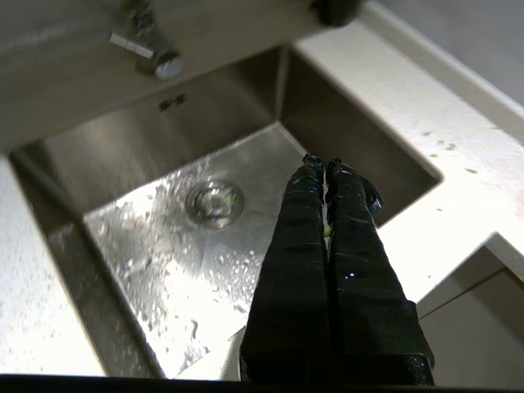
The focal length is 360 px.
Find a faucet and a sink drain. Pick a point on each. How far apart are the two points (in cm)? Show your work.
Faucet: at (141, 39), depth ≈ 51.9 cm
Sink drain: at (214, 198), depth ≈ 73.1 cm
Difference in the image plane ≈ 24.0 cm
Depth difference = 73.1 − 51.9 = 21.2 cm
Distance = √(difference in the image plane² + depth difference²) = √(24.0² + 21.2²) = 32.0 cm
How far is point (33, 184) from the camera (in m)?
0.54
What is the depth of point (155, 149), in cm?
66.6
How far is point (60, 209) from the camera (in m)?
0.62
